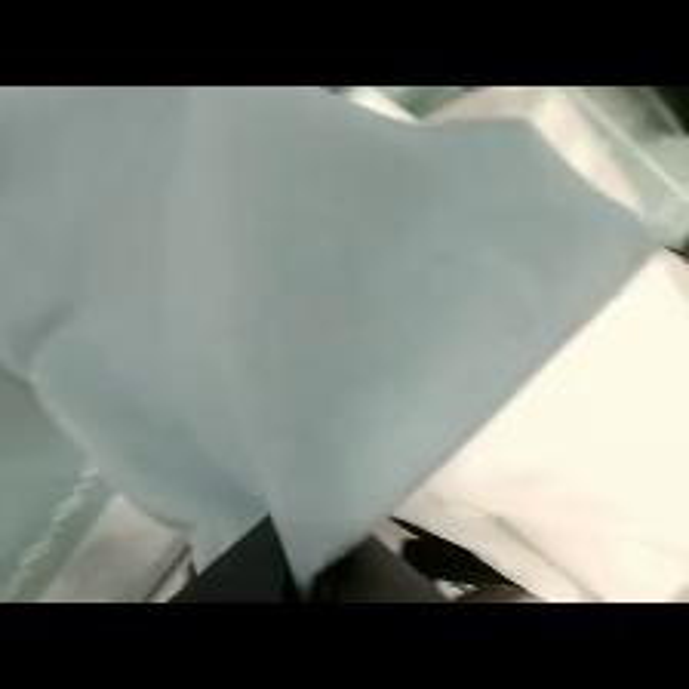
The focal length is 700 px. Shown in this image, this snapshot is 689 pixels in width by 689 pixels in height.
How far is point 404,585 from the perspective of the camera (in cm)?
13.8

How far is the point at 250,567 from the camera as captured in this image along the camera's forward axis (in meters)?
0.147

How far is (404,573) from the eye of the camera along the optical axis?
0.144 metres
